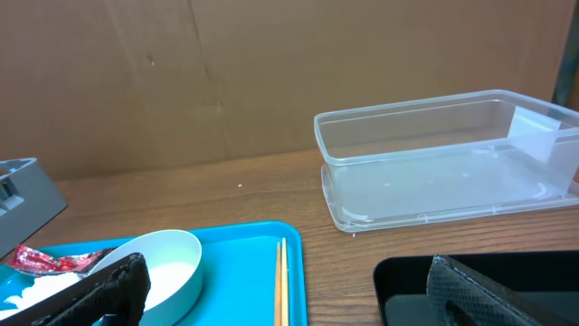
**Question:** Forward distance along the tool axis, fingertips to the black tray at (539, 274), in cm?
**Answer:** 12.2 cm.

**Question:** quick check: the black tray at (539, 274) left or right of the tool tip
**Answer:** Right.

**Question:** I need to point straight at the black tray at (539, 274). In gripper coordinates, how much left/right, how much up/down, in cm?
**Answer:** Right: 22.2 cm / down: 12.6 cm.

